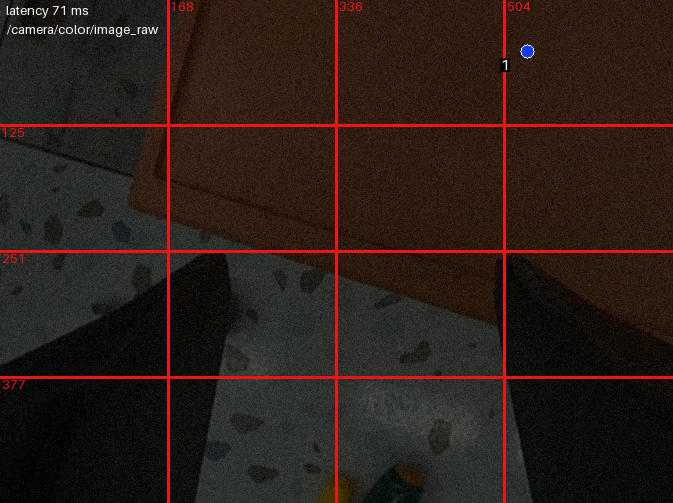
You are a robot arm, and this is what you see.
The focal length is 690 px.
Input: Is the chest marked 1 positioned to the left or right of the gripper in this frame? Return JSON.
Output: {"result": "right"}
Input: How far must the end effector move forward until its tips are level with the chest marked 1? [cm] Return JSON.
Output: {"result_cm": 10.8}
